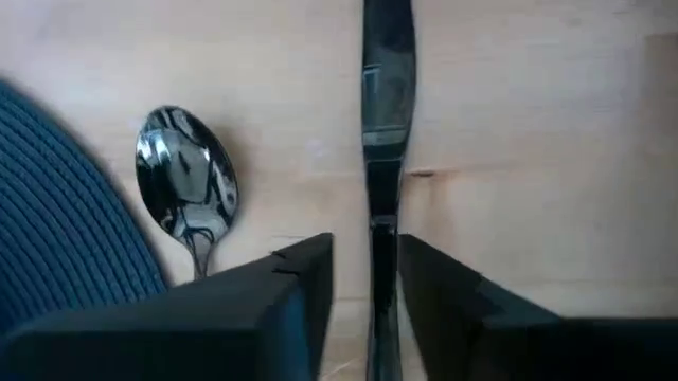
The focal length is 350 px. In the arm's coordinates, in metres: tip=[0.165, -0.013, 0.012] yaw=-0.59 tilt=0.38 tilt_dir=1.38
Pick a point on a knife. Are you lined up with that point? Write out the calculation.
Knife: at (387, 127)
Spot straight below the gripper: (372, 243)
Offset right in the image ≈ 0.005 m
Offset up in the image ≈ 0.041 m
Image right, in the arm's axes = (cos(yaw), sin(yaw)) = (cos(-0.59), sin(-0.59)) = (0.831, -0.556)
Image up, in the arm's axes = (-sin(yaw), cos(yaw)) = (0.556, 0.831)
Move = offset right × image right + offset up × image up = 0.005 × (0.831, -0.556) + 0.041 × (0.556, 0.831) = (0.027, 0.031) m
New position = tip + move = (0.165, -0.013) + (0.027, 0.031) = (0.192, 0.018) m
Distance to move = √(0.027² + 0.031²) = 0.041 m
Lined up (within 0.02 m)? 0.041 ≥ 0.02, so no
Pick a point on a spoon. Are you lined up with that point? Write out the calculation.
Spoon: at (188, 191)
Spot straight below the gripper: (372, 243)
Offset right in the image ≈ -0.066 m
Offset up in the image ≈ 0.018 m
Image right, in the arm's axes = (cos(yaw), sin(yaw)) = (cos(-0.59), sin(-0.59)) = (0.831, -0.556)
Image up, in the arm's axes = (-sin(yaw), cos(yaw)) = (0.556, 0.831)
Move = offset right × image right + offset up × image up = -0.066 × (0.831, -0.556) + 0.018 × (0.556, 0.831) = (-0.045, 0.052) m
New position = tip + move = (0.165, -0.013) + (-0.045, 0.052) = (0.120, 0.039) m
Distance to move = √((-0.045)² + 0.052²) = 0.069 m
Lined up (within 0.02 m)? 0.069 ≥ 0.02, so no
